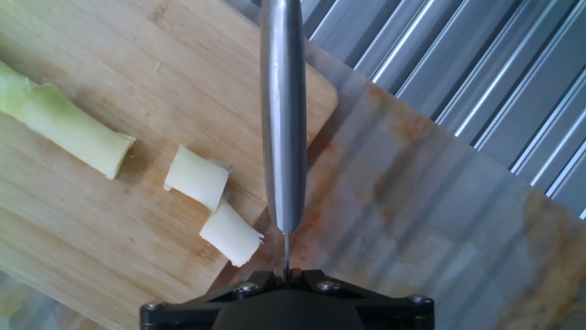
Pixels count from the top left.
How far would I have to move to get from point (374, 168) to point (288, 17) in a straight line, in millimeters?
Around 206mm
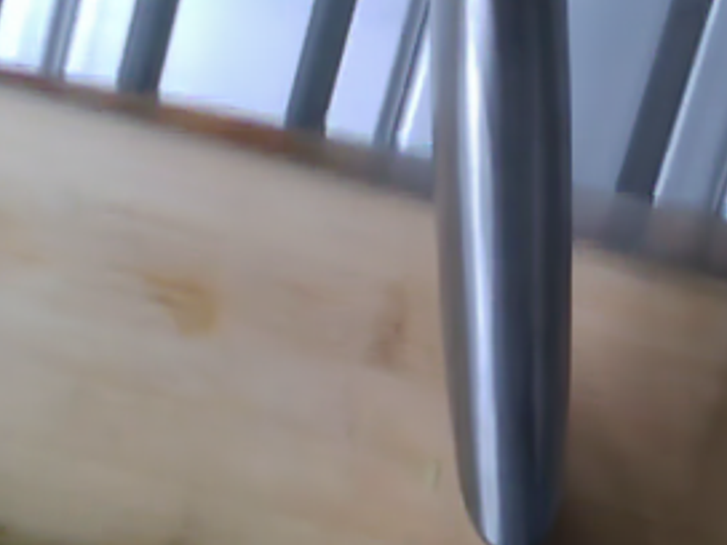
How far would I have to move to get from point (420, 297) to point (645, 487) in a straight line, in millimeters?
Around 67mm
